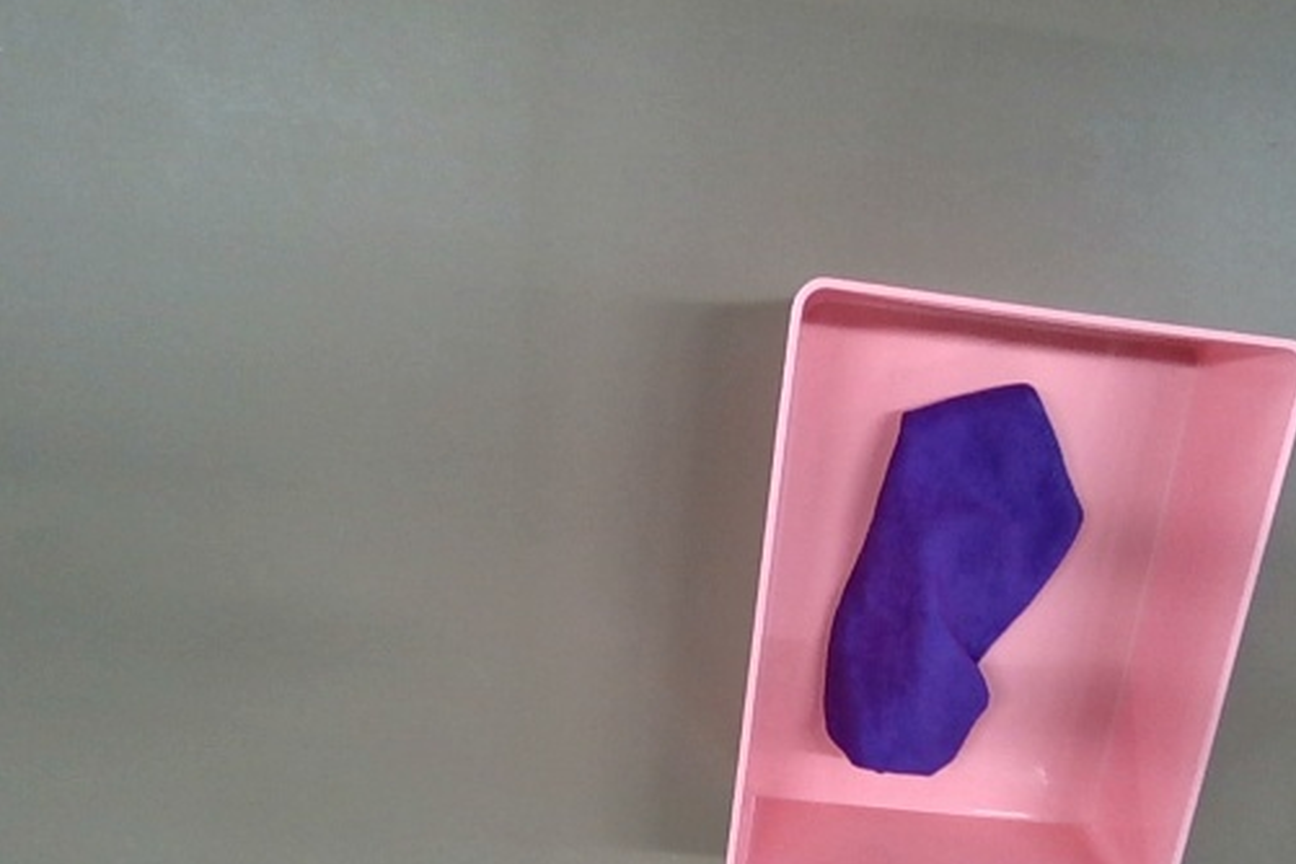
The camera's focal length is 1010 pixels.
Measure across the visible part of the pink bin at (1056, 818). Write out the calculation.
Actual size ~ 25.5 cm
Edge pixels: (761, 587), (1235, 651)
Apparent size = sqrt((1235 - 761)**2 + (651 - 587)**2) = 478 px
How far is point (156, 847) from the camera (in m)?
0.621
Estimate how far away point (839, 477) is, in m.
0.565
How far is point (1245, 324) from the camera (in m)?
0.548
